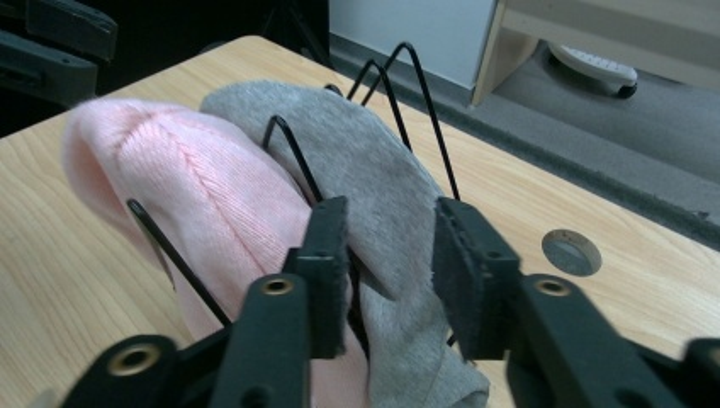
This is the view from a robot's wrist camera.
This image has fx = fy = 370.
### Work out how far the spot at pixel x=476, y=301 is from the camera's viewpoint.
Around 2.8 in

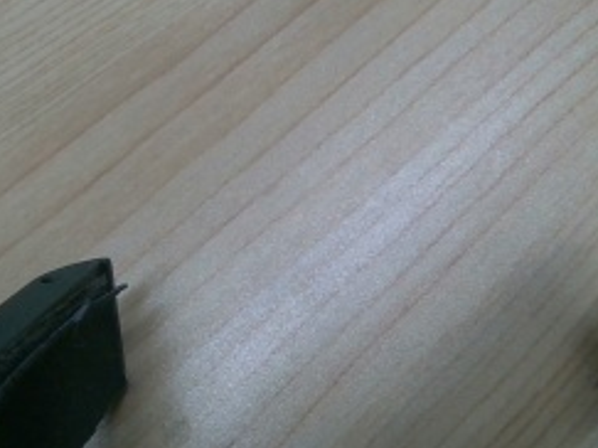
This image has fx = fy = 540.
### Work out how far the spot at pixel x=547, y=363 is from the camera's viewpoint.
Around 3.8 in

